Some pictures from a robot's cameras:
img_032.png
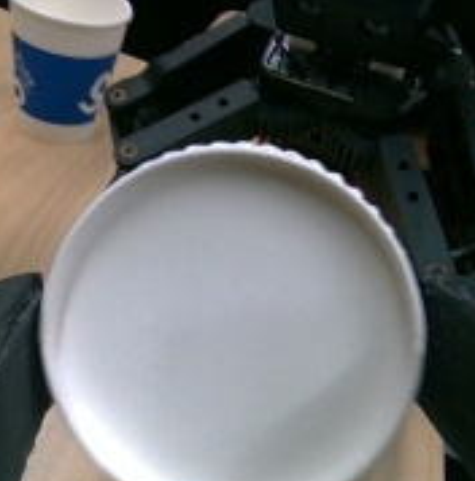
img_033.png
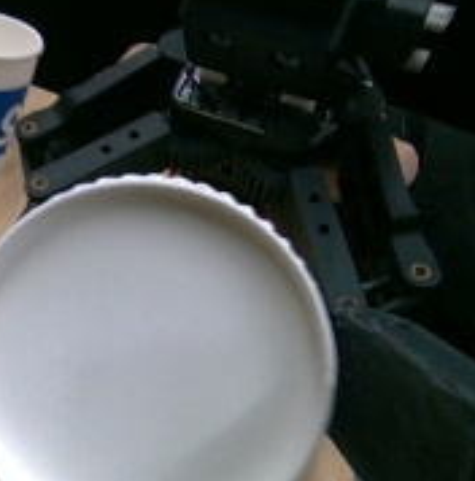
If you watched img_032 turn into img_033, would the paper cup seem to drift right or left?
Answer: left
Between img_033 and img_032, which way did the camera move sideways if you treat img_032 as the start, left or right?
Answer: right
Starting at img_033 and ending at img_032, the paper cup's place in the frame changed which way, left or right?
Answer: right
